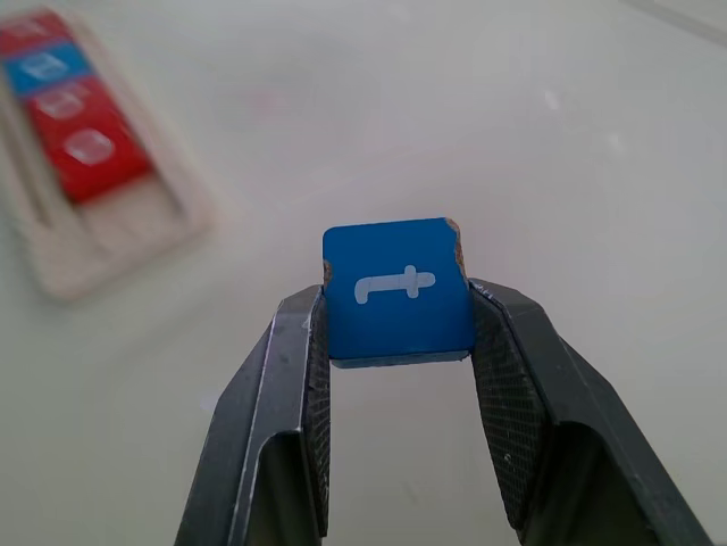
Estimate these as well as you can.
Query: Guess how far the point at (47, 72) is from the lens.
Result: 19.5 cm.
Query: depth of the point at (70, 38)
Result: 20.8 cm.
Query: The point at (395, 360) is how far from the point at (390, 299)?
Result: 1.3 cm.
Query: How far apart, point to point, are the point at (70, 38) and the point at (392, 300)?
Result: 21.5 cm.
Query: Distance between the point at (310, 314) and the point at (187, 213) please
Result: 10.6 cm.
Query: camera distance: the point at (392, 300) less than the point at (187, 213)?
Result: Yes.
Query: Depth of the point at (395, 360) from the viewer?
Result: 9.1 cm.
